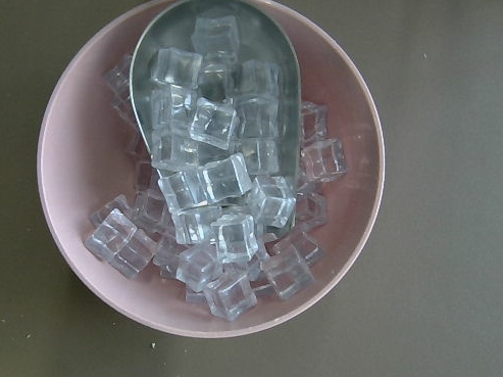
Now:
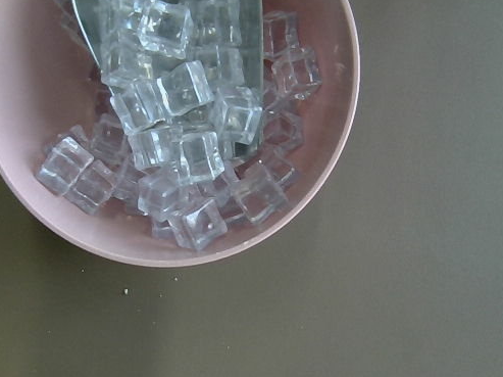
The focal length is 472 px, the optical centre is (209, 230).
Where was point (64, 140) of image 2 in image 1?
[112, 212]
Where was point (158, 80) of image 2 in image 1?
[204, 170]
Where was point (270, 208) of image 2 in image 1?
[297, 285]
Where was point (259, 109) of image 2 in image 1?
[293, 200]
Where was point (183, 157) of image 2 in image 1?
[221, 236]
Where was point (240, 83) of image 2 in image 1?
[275, 172]
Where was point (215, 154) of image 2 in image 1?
[251, 235]
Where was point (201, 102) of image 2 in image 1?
[242, 192]
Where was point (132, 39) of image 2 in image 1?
[181, 128]
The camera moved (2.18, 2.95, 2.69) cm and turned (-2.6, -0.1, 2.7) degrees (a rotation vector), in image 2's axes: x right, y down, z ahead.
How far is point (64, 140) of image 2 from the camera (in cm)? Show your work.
Same point in image 1: (112, 212)
Lens distortion: small
Corrected for the turn = (112, 212) rotated by (2.6, 0.1, -2.7) degrees = (111, 195)
Shift in y = 195 - 140 = 55 px
Pixels from centre = 195 - 230 = -35 px
Depth = (focal length · move down - pixels from centre · move ahead) / shift = (472 · 2.95 - (-35) · 2.69) / 55 = (1392.4 - (-94.15)) / 55 = 1486.55 / 55 = 27.0 cm
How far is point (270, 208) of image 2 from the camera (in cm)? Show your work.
Same point in image 1: (297, 285)
Lens distortion: small
Corrected for the turn = (297, 285) rotated by (2.6, 0.1, -2.7) degrees = (299, 259)
Shift in y = 259 - 208 = 51 px
Pixels from centre = 259 - 230 = 29 px
Depth = (focal length · move down - pixels from centre · move ahead) / shift = (472 · 2.95 - 29 · 2.69) / 51 = (1392.4 - 78.01) / 51 = 1314.39 / 51 = 25.8 cm
